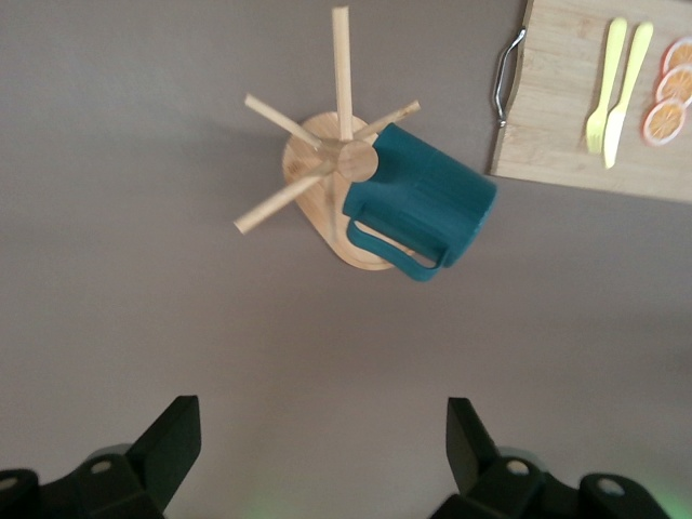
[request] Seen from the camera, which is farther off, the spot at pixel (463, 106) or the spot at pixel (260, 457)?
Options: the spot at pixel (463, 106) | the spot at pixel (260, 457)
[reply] the spot at pixel (260, 457)
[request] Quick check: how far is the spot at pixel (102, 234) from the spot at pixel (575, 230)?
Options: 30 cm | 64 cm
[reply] 64 cm
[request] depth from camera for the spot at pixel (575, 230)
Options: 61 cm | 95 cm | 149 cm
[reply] 61 cm
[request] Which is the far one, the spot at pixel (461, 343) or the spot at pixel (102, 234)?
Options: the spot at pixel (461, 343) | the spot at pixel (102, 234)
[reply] the spot at pixel (461, 343)
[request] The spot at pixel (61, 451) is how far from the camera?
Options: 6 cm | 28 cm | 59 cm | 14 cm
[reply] 59 cm
